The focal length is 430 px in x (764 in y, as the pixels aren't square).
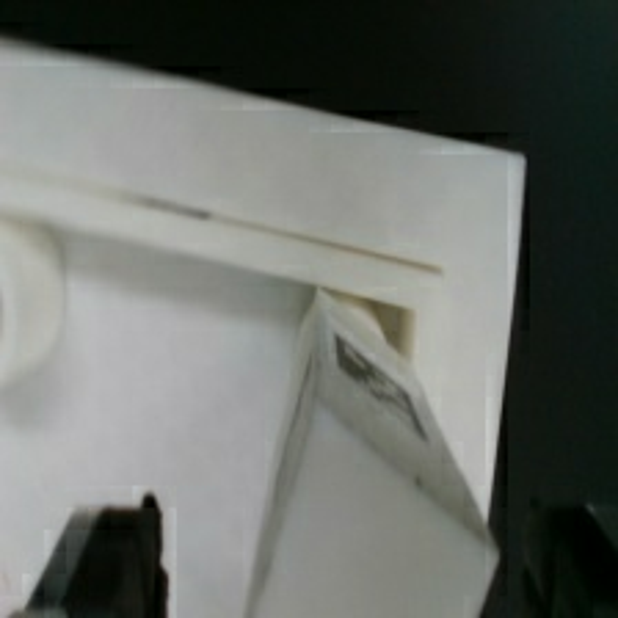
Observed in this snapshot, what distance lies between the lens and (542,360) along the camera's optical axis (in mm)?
154

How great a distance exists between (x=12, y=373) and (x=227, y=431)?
69mm

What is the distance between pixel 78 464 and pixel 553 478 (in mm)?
174

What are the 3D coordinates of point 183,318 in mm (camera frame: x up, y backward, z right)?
(-3, -156, -47)

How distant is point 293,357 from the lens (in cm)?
15.6

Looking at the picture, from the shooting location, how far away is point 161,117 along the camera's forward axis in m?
0.125

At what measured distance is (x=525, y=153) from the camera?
148 millimetres

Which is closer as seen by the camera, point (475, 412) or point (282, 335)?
point (475, 412)

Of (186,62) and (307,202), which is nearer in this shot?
(307,202)

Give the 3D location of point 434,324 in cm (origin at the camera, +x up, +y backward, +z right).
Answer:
(-0.3, -12.8, 3.6)

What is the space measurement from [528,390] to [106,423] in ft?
0.501

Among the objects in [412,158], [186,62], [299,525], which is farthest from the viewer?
[186,62]

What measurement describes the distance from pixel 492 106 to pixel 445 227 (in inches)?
1.57

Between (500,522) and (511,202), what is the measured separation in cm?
7.2

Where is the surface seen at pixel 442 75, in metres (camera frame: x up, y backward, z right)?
(0.043, -0.147, 0.043)

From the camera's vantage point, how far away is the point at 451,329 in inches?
5.04

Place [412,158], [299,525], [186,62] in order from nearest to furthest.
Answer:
[299,525] < [412,158] < [186,62]

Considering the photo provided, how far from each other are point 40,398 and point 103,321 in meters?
0.030

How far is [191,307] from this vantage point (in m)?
0.156

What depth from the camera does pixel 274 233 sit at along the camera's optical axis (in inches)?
4.99

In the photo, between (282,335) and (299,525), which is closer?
(299,525)

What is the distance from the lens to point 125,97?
0.412 ft

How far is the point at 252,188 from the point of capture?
126 mm
